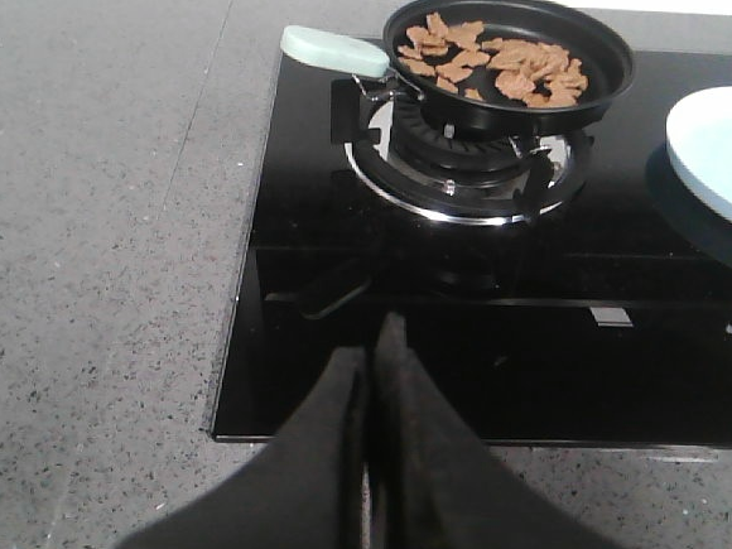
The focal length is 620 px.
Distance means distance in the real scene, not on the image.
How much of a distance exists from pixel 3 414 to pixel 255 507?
0.295 metres

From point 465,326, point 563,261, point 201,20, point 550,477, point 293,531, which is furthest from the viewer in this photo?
point 201,20

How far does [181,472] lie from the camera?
0.291 m

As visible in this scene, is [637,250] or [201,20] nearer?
[637,250]

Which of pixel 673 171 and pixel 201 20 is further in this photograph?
pixel 201 20

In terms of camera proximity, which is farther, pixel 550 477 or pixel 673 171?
pixel 673 171

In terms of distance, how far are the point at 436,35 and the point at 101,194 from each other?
255 mm

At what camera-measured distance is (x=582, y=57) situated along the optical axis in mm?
427

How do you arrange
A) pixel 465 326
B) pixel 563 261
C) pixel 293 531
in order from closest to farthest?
1. pixel 293 531
2. pixel 465 326
3. pixel 563 261

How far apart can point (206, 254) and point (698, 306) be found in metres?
0.299

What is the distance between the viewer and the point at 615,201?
432 mm

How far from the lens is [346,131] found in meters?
0.426

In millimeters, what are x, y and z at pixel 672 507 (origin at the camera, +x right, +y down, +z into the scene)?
(141, 107, 288)

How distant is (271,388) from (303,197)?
150 millimetres

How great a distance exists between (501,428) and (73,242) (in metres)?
0.275

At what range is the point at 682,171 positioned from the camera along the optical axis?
435mm

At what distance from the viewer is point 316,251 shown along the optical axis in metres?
0.386

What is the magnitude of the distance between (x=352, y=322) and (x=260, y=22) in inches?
14.96

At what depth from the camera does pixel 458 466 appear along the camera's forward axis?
7.8cm

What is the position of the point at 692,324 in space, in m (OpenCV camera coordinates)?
(0.189, 0.029, 0.359)

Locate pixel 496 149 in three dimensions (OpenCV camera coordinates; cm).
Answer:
(8.7, -8.3, 40.8)

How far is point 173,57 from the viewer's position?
544 mm

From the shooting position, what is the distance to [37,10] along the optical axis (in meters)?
0.589
